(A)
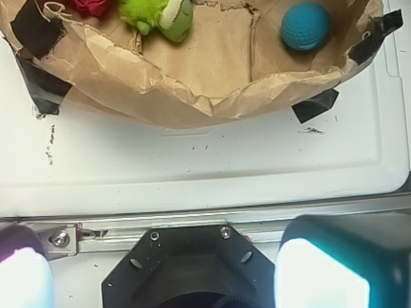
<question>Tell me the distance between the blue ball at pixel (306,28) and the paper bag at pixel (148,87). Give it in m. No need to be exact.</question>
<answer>As the crow flies, the blue ball at pixel (306,28) to the paper bag at pixel (148,87) is 0.17 m.</answer>
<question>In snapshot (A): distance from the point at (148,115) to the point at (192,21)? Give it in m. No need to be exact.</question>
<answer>A string stretched from the point at (148,115) to the point at (192,21) would measure 0.13 m.</answer>
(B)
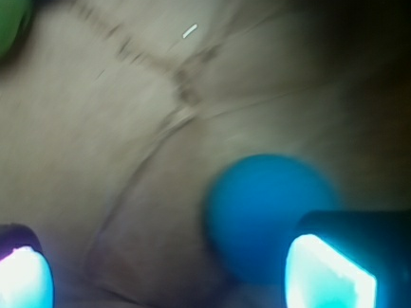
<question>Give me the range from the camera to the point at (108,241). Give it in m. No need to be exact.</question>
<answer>The distance between the lens and the point at (108,241) is 0.11 m.</answer>
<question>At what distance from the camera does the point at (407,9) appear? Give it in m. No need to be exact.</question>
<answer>The camera sees the point at (407,9) at a depth of 0.12 m.</answer>
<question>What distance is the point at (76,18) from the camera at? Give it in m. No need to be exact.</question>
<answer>The point at (76,18) has a depth from the camera of 0.10 m.</answer>
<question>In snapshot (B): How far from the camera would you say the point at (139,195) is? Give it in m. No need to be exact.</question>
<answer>The camera is separated from the point at (139,195) by 0.11 m.</answer>
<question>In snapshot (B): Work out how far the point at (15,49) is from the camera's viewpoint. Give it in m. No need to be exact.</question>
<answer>The distance from the camera to the point at (15,49) is 0.10 m.</answer>
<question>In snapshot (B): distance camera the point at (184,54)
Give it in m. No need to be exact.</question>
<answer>The point at (184,54) appears at a camera distance of 0.11 m.</answer>
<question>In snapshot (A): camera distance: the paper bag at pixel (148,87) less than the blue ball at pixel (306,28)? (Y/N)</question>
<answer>Y.</answer>
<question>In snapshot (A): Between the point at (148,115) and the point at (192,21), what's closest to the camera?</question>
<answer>Out of the point at (148,115) and the point at (192,21), closest to the camera is the point at (148,115).</answer>
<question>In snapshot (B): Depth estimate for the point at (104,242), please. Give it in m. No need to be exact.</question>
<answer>The depth of the point at (104,242) is 0.11 m.</answer>
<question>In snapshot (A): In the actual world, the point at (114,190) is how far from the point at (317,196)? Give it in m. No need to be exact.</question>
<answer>In the real scene, the point at (114,190) and the point at (317,196) are separated by 0.18 m, point to point.</answer>
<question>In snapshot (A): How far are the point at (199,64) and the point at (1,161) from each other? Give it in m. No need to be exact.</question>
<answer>Measured in 3D, the distance from the point at (199,64) to the point at (1,161) is 0.20 m.</answer>
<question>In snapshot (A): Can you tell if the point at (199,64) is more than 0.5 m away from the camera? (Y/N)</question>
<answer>N.</answer>
